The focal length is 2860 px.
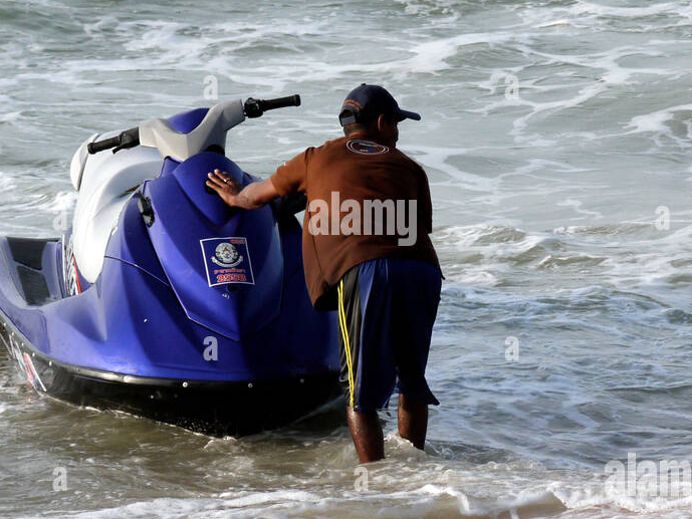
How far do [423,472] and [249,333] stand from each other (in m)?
0.90

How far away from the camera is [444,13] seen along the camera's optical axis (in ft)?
102

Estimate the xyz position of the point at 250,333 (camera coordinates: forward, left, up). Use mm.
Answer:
(10697, 357, -278)

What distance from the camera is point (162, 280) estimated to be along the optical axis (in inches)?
436

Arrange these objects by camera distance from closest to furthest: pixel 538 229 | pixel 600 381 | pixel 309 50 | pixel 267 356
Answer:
pixel 267 356 → pixel 600 381 → pixel 538 229 → pixel 309 50

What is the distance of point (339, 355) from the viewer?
1098cm

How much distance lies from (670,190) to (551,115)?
4165 millimetres

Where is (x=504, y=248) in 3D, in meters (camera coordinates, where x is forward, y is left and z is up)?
(17.24, -0.96, 0.07)

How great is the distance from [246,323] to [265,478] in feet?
2.02

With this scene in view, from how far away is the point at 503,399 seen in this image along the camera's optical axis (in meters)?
12.4

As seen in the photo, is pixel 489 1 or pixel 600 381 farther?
pixel 489 1

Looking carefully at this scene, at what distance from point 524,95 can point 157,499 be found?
51.0ft

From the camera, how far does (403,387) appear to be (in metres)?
10.3

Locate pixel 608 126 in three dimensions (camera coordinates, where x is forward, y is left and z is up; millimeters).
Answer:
(23319, -2140, 1082)

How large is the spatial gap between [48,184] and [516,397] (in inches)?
321

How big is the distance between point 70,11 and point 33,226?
13303 millimetres

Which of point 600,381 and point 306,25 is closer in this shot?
point 600,381

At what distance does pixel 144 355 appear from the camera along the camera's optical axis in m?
10.7

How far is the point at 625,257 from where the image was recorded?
1674 cm

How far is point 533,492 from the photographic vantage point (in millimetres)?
9823

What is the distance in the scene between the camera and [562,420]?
11946mm

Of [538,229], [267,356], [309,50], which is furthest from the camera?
[309,50]

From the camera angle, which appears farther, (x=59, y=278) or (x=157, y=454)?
(x=59, y=278)
